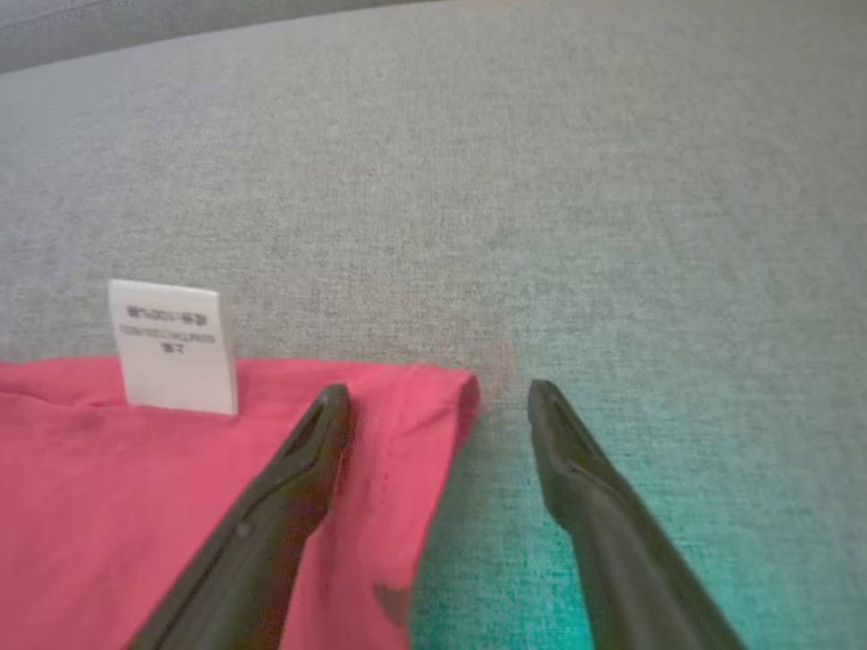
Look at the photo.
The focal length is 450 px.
Input: Compute the position of the white label relative to the camera in millimetres. Axis convention: x right, y down, z forward.
Output: [-58, -3, 100]
